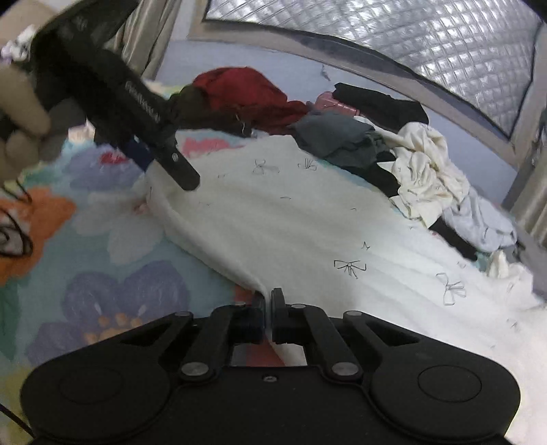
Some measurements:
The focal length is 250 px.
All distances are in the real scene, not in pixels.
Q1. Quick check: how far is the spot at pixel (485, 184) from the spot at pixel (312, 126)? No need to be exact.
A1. 102 centimetres

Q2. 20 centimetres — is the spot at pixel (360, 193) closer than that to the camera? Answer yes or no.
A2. No

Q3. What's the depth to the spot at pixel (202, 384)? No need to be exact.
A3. 5 centimetres

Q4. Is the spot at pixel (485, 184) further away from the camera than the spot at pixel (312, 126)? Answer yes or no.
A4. Yes

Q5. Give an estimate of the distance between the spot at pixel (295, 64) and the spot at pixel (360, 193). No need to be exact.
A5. 80 centimetres

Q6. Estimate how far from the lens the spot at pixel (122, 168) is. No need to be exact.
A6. 28 centimetres

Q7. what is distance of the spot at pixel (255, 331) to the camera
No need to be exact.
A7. 9 centimetres

